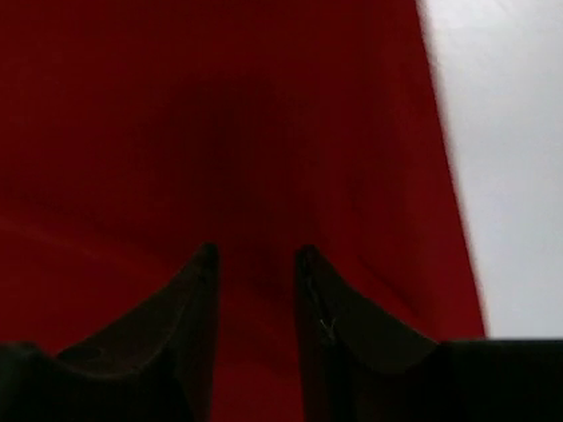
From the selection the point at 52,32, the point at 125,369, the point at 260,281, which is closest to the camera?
the point at 125,369

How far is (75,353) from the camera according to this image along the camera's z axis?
75mm

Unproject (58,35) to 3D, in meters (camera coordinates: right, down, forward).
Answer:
(-0.066, -0.052, 0.149)

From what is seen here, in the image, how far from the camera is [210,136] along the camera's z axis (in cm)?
15.7

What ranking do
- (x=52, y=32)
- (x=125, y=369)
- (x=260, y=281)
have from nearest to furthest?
(x=125, y=369) < (x=52, y=32) < (x=260, y=281)

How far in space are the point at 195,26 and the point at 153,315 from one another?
0.292 feet

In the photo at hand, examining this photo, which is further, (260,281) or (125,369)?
(260,281)

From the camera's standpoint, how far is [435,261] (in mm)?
173

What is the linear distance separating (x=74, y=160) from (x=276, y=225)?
66 mm

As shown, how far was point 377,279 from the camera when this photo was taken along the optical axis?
17.1 cm

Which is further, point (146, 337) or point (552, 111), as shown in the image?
point (552, 111)

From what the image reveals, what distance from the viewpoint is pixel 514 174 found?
17.1 centimetres

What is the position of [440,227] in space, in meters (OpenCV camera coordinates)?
(0.051, 0.005, 0.171)

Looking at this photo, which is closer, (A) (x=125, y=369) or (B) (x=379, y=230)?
(A) (x=125, y=369)

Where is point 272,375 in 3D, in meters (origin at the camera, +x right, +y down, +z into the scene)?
(-0.004, 0.058, 0.189)

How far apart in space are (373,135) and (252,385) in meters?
0.098

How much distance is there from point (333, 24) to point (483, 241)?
3.48 inches

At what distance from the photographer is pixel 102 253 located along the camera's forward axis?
0.560ft

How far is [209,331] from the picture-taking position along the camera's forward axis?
0.114m

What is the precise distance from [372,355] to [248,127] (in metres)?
0.096

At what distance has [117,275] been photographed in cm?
17.4

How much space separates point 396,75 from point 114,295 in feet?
0.380

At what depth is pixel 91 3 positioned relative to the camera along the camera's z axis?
145 millimetres
